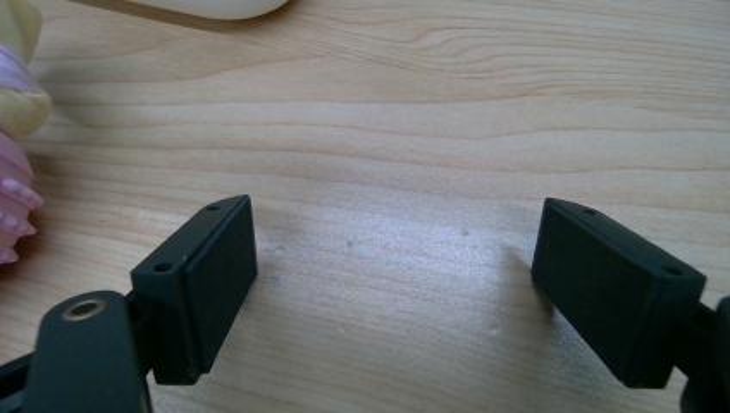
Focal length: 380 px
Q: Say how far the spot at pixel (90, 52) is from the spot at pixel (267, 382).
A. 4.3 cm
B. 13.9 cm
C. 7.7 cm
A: B
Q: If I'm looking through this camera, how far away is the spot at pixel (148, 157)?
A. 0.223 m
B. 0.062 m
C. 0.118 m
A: C
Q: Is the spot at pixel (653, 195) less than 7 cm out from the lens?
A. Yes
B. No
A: B
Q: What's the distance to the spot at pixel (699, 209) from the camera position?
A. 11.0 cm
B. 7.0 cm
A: A
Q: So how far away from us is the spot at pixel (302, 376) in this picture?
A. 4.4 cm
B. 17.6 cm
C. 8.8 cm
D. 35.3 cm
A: C
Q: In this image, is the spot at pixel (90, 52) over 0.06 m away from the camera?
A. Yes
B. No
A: A
